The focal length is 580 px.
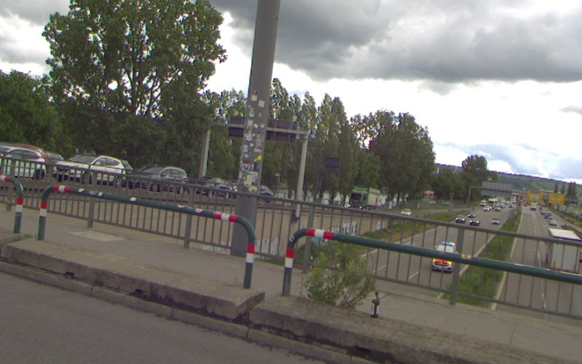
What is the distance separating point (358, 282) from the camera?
18.2 ft

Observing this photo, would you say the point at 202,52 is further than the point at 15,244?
Yes

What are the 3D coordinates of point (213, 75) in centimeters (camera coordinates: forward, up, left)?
(5602, 996, 750)

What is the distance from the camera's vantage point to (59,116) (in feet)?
167

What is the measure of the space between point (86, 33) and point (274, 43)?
46021mm

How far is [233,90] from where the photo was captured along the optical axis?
78.1 metres

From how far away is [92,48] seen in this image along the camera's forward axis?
156 feet

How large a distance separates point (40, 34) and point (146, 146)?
41.8 ft

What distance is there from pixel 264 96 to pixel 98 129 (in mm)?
49261

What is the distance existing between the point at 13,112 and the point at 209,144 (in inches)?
1147

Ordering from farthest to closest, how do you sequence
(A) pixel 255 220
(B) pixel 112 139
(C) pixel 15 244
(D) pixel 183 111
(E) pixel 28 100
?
(D) pixel 183 111 > (B) pixel 112 139 > (E) pixel 28 100 > (A) pixel 255 220 > (C) pixel 15 244

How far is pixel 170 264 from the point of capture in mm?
7906

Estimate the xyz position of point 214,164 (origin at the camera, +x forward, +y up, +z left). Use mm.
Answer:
(66198, 1991, 8844)

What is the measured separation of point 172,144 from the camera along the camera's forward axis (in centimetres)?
5225

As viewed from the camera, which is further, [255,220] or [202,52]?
[202,52]

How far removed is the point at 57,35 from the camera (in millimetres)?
49494

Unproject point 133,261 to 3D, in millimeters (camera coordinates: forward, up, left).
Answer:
(7747, -1032, 2126)

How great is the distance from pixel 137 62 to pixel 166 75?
10.5 meters

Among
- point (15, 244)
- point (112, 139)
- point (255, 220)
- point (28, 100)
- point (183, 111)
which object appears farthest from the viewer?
point (183, 111)

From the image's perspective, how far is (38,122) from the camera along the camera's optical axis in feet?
131

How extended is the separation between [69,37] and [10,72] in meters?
9.31

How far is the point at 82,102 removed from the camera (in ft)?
171
